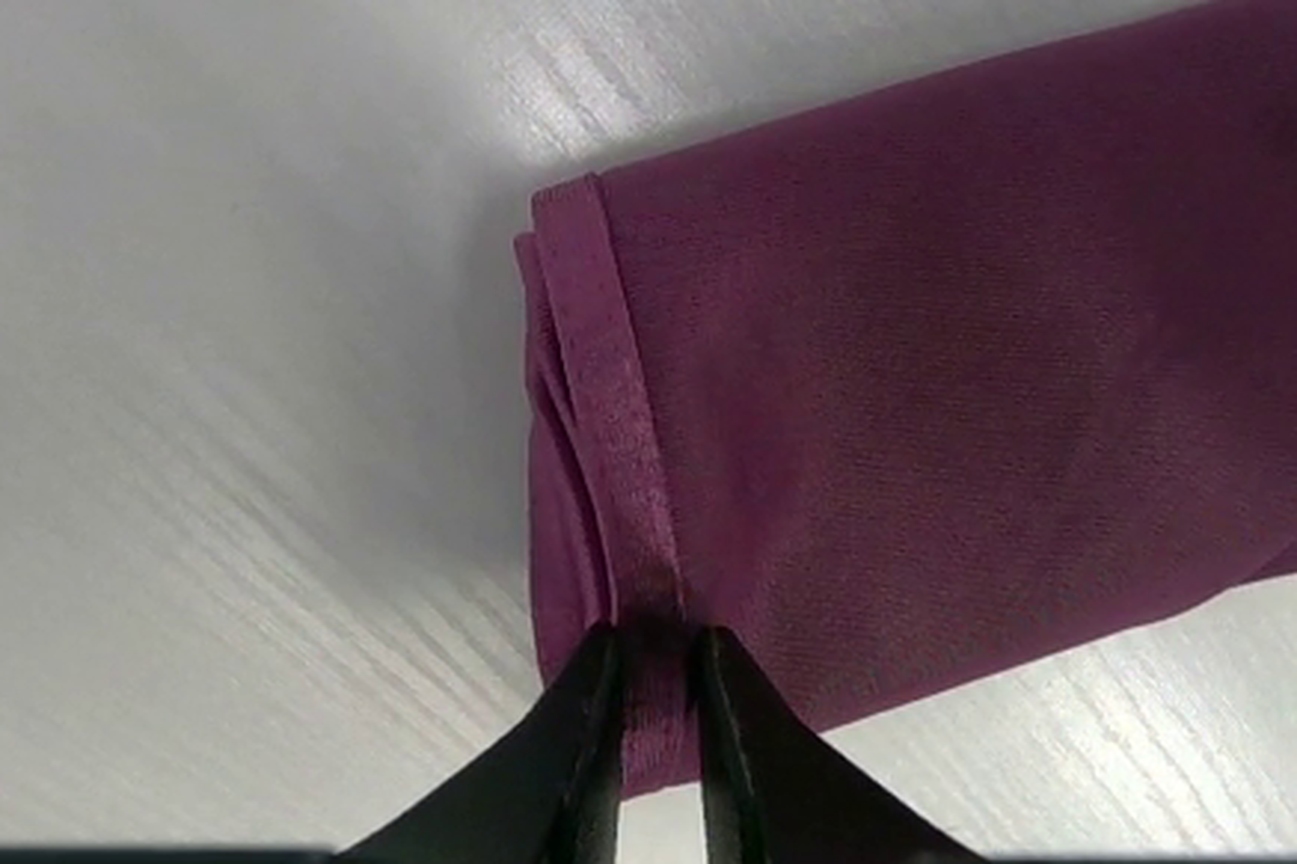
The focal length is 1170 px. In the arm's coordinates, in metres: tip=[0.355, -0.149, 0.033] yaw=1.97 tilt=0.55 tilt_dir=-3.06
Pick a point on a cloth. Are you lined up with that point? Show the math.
Cloth: at (939, 378)
Spot straight below the gripper: (652, 650)
Gap right in the picture ≈ 0.038 m
Gap up in the picture ≈ 0.033 m
Picture right, in the arm's axes = (cos(yaw), sin(yaw)) = (cos(1.97), sin(1.97)) = (-0.389, 0.921)
Picture up, in the arm's axes = (-sin(yaw), cos(yaw)) = (-0.921, -0.389)
Move = gap right · picture right + gap up · picture up = 0.038 · (-0.389, 0.921) + 0.033 · (-0.921, -0.389) = (-0.045, 0.022) m
New position = tip + move = (0.355, -0.149) + (-0.045, 0.022) = (0.310, -0.127) m
Distance to move = √((-0.045)² + 0.022²) = 0.050 m
Lined up (within 0.02 m)? 0.050 ≥ 0.02, so no
